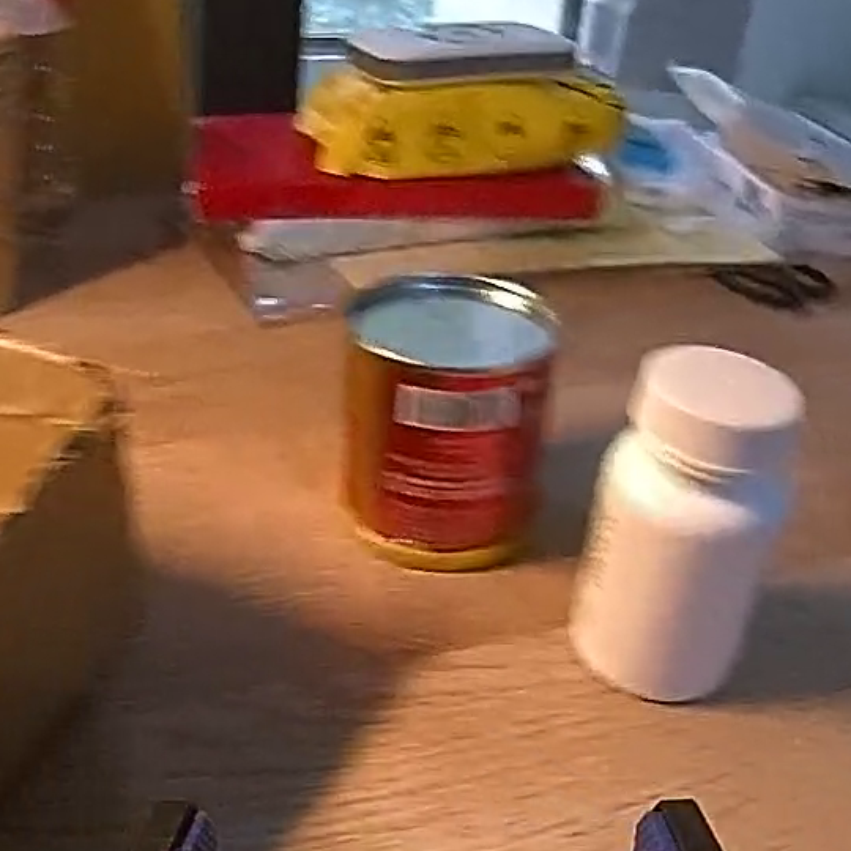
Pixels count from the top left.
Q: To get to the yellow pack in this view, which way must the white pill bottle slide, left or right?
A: left
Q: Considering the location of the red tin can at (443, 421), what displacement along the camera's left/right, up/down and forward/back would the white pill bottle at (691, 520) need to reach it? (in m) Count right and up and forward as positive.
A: -0.050, 0.025, 0.036
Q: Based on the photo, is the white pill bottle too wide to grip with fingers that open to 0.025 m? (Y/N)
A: Y.
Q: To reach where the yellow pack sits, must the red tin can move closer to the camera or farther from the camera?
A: farther
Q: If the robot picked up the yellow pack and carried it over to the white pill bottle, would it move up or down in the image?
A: down
